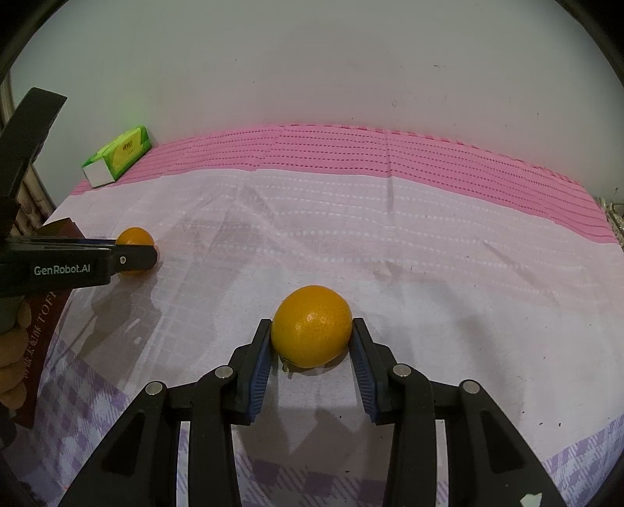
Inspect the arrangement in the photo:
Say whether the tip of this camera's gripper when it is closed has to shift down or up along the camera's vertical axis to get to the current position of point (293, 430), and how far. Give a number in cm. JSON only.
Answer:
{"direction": "down", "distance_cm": 4.2}

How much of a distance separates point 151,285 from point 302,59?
339 millimetres

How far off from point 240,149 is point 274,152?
5.6cm

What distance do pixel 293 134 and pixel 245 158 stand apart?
0.272 feet

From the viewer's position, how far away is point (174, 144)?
14.18 inches

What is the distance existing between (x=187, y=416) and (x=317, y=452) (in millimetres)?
62

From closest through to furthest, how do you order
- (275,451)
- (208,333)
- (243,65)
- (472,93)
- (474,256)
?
1. (275,451)
2. (208,333)
3. (474,256)
4. (472,93)
5. (243,65)

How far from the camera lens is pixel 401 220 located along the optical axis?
0.179m

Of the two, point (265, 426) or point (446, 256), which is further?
point (446, 256)

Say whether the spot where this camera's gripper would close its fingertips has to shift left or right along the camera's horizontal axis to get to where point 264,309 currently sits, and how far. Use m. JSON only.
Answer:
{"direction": "left", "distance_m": 0.028}

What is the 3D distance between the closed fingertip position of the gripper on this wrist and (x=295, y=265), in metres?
0.048

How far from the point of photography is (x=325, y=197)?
0.204m

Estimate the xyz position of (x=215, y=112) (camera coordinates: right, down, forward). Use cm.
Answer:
(-16.2, -26.1, 32.9)

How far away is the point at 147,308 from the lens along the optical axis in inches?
5.56

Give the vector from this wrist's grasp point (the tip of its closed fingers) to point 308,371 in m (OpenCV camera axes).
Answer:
(-0.002, 0.018, -0.015)

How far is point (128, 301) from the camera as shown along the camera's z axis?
0.476 feet

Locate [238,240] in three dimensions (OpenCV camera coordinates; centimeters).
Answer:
(-5.5, -1.9, 17.7)

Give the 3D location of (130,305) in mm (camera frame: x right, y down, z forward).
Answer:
(-137, 31, 143)

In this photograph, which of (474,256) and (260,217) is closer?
(474,256)

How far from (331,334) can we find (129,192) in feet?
1.139

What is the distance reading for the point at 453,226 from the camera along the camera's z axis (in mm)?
173

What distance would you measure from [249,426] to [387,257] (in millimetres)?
132

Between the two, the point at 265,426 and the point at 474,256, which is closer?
the point at 265,426

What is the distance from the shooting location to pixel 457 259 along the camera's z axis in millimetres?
150

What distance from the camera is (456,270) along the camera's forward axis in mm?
145

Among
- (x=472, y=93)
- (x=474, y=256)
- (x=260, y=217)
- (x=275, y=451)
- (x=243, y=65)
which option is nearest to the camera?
(x=275, y=451)

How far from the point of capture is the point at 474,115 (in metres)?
0.246
